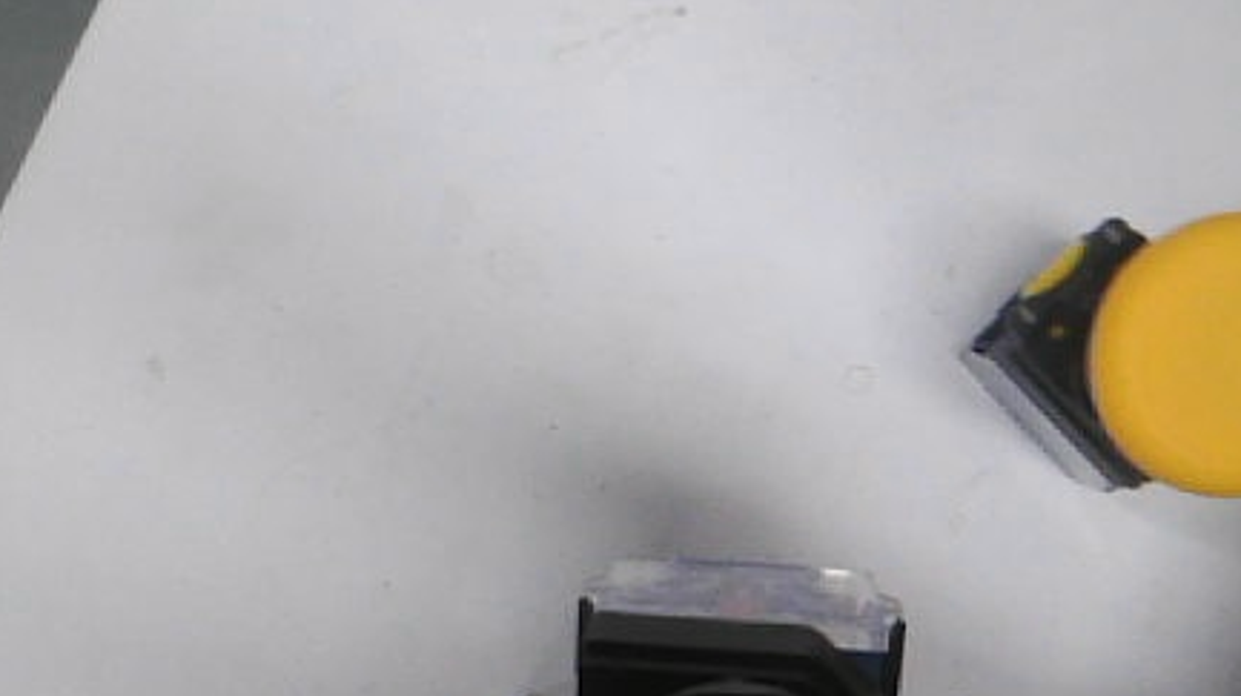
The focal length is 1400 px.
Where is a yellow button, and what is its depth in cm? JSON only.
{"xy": [1239, 330], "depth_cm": 18.7}
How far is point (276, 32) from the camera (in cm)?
25.0
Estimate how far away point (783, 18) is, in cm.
25.5
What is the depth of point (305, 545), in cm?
25.8
